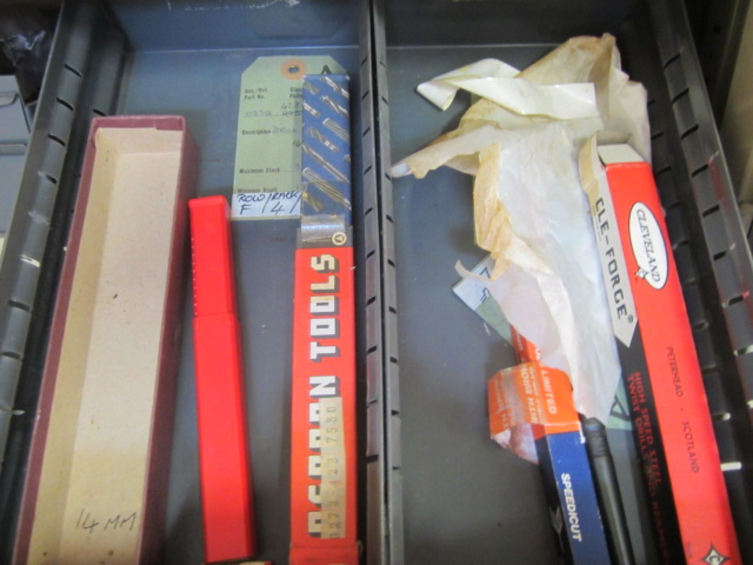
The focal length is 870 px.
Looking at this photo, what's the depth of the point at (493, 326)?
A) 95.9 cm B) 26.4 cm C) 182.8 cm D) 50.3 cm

D) 50.3 cm

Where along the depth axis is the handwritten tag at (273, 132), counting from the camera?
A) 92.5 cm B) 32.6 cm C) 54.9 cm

C) 54.9 cm

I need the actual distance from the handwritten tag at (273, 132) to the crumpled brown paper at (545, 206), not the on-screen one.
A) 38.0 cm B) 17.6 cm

B) 17.6 cm

